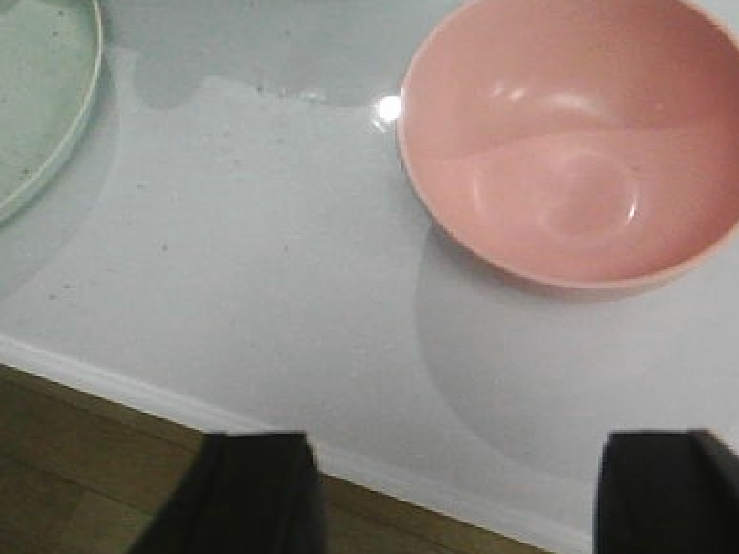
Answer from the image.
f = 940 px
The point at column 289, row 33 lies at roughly 425 mm from the camera.
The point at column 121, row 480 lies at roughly 1146 mm from the camera.
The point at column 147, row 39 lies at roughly 428 mm from the camera.
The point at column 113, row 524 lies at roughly 1127 mm from the camera.
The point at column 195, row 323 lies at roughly 371 mm from the camera.
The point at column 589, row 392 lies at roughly 348 mm from the camera.
